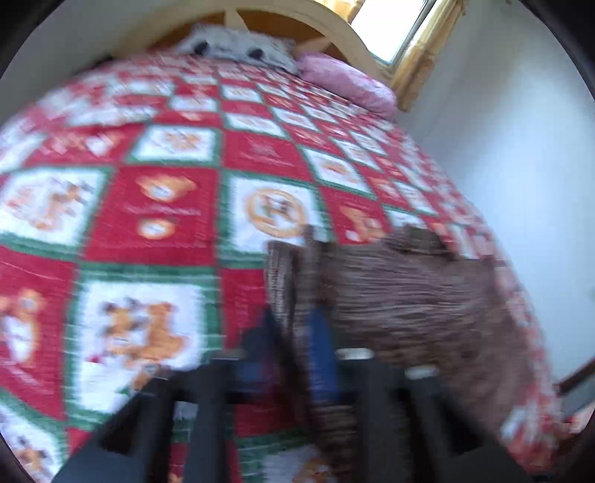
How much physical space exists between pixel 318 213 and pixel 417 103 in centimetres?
204.1

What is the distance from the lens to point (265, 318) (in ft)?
0.34

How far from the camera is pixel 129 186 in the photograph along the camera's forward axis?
0.14 m

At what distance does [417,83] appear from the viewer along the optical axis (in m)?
1.16

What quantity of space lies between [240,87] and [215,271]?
1.645ft

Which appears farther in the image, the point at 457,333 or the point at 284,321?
the point at 457,333

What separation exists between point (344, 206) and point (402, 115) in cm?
192.4

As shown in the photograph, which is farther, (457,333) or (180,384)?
(457,333)

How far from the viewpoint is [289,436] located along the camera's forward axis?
3.46 inches

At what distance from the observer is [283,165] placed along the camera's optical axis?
22.9cm

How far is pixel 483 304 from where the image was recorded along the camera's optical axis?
200 millimetres

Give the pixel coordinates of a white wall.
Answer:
[521,167]

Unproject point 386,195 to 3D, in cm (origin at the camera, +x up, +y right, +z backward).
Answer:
(8.3, 13.5, -29.8)

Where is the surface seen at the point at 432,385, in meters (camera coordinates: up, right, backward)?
(-0.045, 0.048, -0.057)

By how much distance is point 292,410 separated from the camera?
0.320ft

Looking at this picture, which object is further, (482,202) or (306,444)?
(482,202)

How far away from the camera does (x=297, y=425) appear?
0.09 m

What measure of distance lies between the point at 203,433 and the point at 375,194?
301mm

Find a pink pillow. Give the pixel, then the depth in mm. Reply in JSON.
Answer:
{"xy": [345, 81], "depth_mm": 878}

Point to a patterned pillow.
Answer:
[238, 44]
